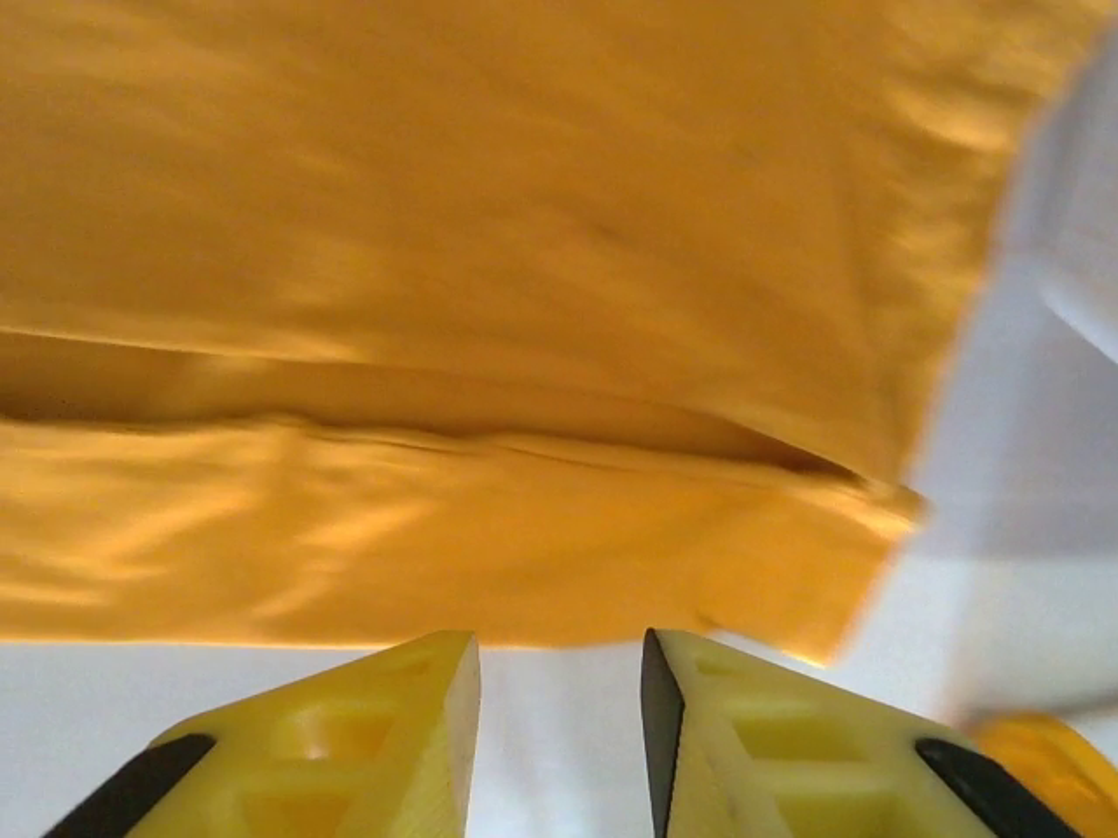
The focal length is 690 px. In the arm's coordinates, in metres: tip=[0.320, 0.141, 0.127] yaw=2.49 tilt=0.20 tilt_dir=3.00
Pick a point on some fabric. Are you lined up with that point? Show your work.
Fabric: at (332, 248)
Spot straight below the gripper: (498, 400)
Gap right in the picture ≈ -0.041 m
Gap up in the picture ≈ 0.043 m
Picture right, in the arm's axes = (cos(yaw), sin(yaw)) = (cos(2.49), sin(2.49)) = (-0.795, 0.606)
Picture up, in the arm's axes = (-sin(yaw), cos(yaw)) = (-0.606, -0.795)
Move = gap right × picture right + gap up × picture up = -0.041 × (-0.795, 0.606) + 0.043 × (-0.606, -0.795) = (0.007, -0.059) m
Target = tip + move = (0.320, 0.141) + (0.007, -0.059) = (0.327, 0.082) m
Length of the move = √(0.007² + (-0.059)²) = 0.059 m
Lined up (within 0.02 m)? 0.059 ≥ 0.02, so no
